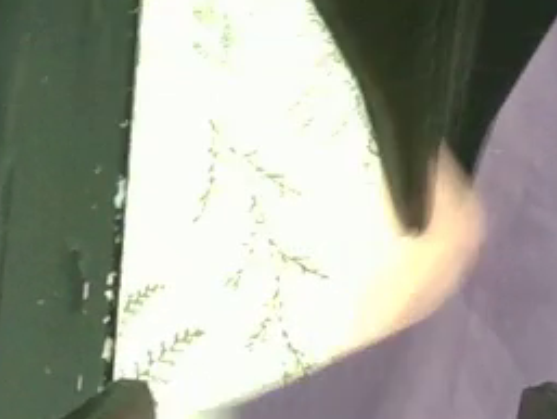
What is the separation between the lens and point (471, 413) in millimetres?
246

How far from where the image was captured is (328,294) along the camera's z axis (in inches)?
10.55

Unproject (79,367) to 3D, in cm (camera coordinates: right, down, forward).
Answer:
(-6.0, 4.8, 28.5)

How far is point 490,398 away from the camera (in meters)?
0.245

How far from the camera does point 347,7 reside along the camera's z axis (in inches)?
4.99

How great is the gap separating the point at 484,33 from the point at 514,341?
13.6 centimetres

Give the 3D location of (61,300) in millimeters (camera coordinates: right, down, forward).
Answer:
(-66, 29, 293)

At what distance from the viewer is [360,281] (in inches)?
10.48

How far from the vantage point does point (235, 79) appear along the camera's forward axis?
29.9cm

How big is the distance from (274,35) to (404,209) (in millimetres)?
139

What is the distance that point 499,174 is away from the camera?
26.4cm

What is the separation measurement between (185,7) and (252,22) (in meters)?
0.025

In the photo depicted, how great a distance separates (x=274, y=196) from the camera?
0.927ft

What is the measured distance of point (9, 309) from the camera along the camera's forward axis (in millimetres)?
298

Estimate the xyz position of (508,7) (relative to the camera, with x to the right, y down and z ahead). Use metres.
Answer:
(0.031, -0.027, 0.127)

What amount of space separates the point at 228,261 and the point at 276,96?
0.175 ft

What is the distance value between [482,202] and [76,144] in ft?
0.432
